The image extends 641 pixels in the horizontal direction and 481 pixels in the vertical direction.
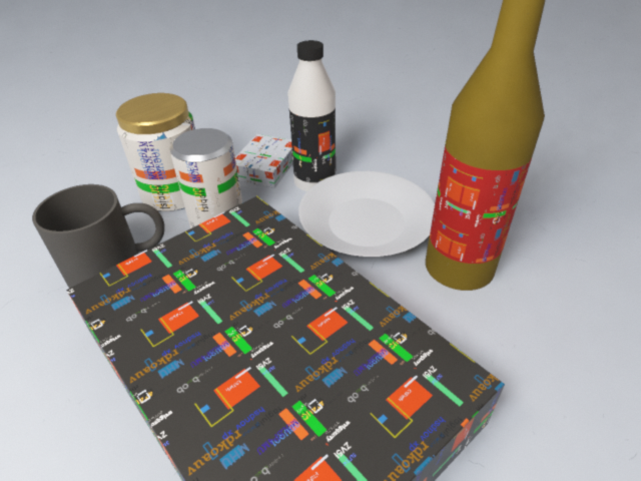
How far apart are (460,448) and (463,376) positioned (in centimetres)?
5.7

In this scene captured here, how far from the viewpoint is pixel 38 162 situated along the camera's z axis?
70.9 centimetres

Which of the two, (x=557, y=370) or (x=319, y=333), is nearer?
(x=319, y=333)

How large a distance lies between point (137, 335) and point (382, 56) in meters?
0.806

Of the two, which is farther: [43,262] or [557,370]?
[43,262]

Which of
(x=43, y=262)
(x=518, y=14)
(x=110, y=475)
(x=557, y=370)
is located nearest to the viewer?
(x=518, y=14)

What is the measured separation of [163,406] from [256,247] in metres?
0.176

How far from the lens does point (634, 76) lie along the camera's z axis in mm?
888

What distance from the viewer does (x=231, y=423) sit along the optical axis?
33.1 cm

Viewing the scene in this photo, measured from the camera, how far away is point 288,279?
433 mm

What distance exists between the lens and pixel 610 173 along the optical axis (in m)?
0.654

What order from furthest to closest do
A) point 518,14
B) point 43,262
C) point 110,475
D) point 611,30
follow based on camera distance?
point 611,30 → point 43,262 → point 110,475 → point 518,14

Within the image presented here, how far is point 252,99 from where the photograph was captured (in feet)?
2.795

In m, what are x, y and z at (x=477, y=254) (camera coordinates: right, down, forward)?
(0.153, 0.013, 0.464)

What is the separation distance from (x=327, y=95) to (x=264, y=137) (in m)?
0.166

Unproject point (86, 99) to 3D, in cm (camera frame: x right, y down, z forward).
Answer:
(-42.8, -25.7, 86.8)

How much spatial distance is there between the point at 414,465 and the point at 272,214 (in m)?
0.285

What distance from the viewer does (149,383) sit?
35.6 centimetres

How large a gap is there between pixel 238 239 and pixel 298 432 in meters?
0.211

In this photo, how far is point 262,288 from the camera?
1.397ft

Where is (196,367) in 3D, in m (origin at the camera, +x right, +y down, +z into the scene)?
(-0.095, 0.098, 0.366)

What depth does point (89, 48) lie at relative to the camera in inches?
41.91
